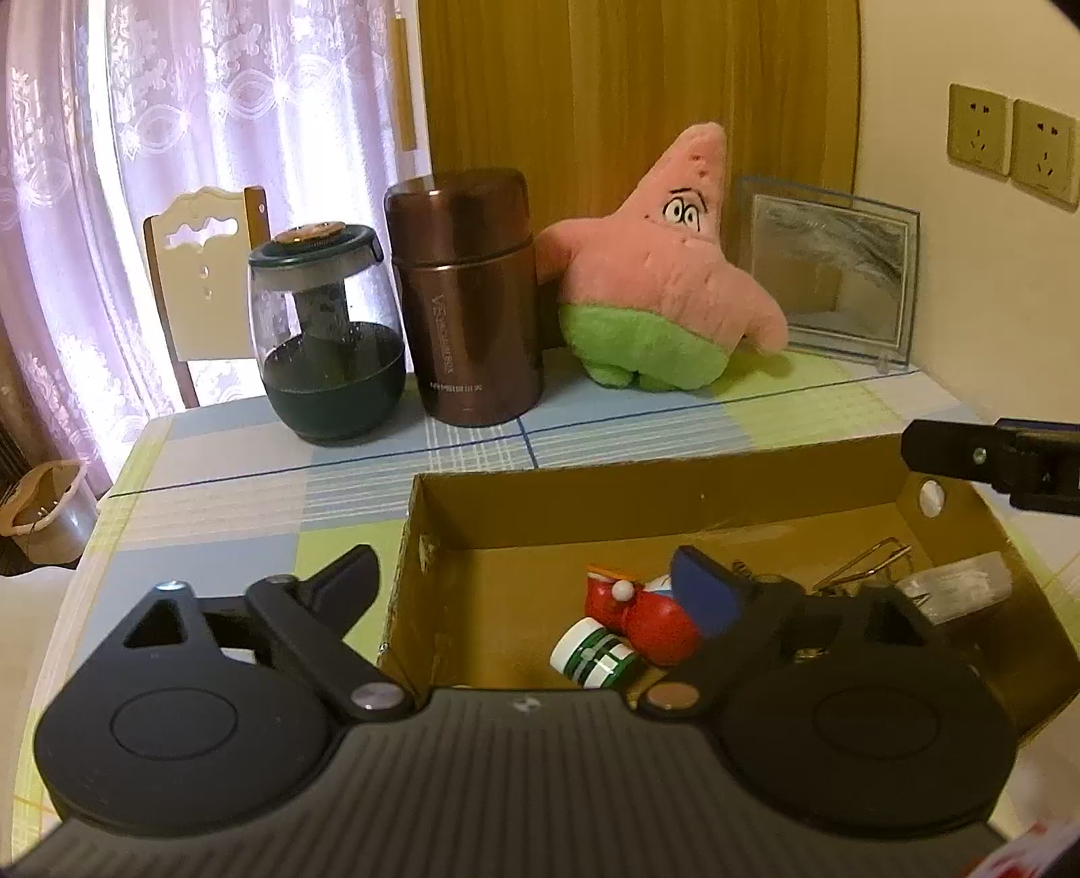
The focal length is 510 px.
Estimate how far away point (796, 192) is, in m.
0.426
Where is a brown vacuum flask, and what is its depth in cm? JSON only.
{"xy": [459, 229], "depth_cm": 32.9}
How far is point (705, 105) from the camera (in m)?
0.394
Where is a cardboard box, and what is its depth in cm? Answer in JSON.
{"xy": [497, 550], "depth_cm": 29.8}
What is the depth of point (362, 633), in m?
0.253
